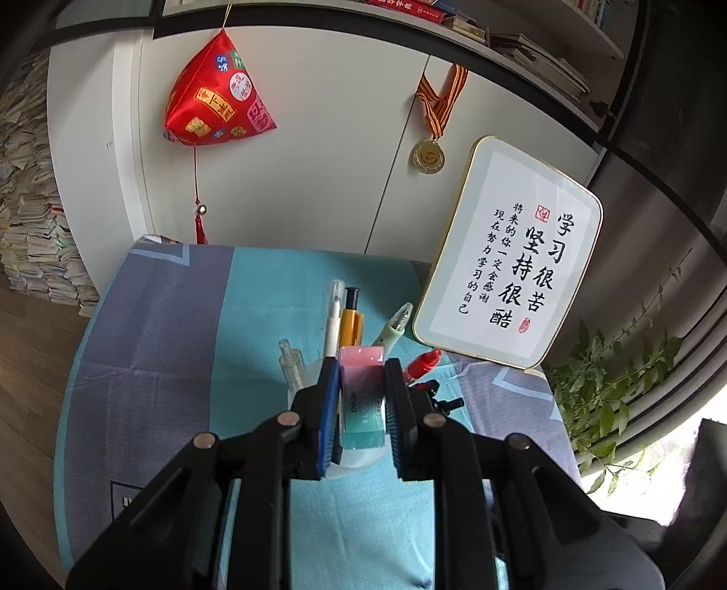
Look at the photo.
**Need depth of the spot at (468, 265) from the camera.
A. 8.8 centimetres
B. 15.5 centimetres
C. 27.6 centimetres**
C

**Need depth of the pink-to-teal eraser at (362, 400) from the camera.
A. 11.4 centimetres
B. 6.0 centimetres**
A

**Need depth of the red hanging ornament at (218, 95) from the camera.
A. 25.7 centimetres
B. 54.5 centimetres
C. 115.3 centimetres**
A

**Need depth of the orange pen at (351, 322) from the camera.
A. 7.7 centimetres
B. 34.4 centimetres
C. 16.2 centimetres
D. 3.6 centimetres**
C

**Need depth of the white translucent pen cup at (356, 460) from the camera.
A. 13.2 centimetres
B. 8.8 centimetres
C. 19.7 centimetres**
A

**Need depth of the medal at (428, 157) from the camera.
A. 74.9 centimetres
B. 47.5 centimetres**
B

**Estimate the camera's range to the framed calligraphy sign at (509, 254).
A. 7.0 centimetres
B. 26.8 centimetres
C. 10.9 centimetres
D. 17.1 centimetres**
B

